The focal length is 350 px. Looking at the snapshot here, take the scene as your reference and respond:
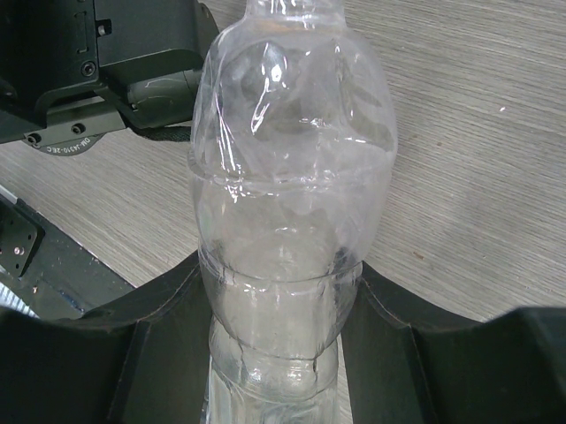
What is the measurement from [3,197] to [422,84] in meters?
0.519

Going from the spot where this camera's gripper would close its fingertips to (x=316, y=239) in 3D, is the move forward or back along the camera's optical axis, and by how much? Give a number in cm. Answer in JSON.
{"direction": "back", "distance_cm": 3.8}

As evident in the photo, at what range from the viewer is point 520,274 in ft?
0.801

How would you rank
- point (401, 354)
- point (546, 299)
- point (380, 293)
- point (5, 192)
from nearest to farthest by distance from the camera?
point (401, 354) < point (380, 293) < point (546, 299) < point (5, 192)

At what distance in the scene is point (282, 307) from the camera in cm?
11.0

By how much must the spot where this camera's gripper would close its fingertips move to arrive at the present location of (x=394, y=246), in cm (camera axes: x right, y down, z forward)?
(9.1, 1.0, 12.7)

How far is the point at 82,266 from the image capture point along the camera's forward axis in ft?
1.286

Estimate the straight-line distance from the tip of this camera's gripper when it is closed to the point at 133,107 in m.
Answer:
0.109

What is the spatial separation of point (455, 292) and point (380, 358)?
209 millimetres

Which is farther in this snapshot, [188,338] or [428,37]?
[428,37]

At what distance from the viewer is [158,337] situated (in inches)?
3.00

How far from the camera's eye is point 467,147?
0.263 metres

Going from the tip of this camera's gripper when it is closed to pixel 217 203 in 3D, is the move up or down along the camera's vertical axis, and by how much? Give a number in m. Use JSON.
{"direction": "up", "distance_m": 0.021}

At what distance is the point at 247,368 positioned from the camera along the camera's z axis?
122mm

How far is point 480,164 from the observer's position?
25.9cm

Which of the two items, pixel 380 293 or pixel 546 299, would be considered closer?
pixel 380 293

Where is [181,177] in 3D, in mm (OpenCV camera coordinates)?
(-105, -35, 354)

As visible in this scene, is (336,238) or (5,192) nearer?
(336,238)

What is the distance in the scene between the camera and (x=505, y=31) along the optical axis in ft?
0.854

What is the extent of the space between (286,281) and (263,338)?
23 mm

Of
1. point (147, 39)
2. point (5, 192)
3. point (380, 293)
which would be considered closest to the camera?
point (380, 293)

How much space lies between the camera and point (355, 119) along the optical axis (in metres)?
0.118

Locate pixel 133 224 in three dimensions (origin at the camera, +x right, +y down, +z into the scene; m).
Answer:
(-0.162, 0.014, 0.372)

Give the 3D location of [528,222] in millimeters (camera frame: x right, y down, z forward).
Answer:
(175, 8, 245)

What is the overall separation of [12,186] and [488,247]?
1.787 ft

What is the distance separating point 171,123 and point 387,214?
17.8 cm

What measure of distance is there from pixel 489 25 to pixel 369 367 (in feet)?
0.947
